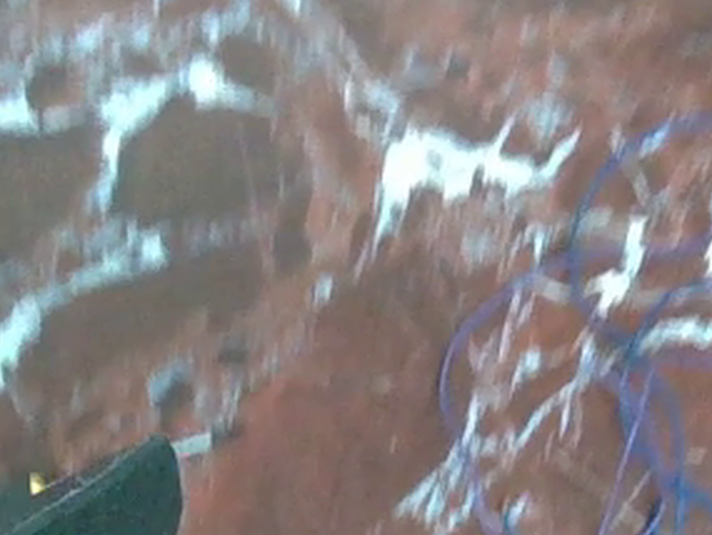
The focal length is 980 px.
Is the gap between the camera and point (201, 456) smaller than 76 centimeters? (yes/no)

yes

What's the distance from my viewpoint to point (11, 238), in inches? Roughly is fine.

16 inches

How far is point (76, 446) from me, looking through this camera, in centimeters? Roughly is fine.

38 centimeters

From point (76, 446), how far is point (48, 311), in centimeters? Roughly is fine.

6 centimeters

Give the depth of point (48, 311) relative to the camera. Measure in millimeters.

399 millimeters

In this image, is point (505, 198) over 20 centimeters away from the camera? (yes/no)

yes

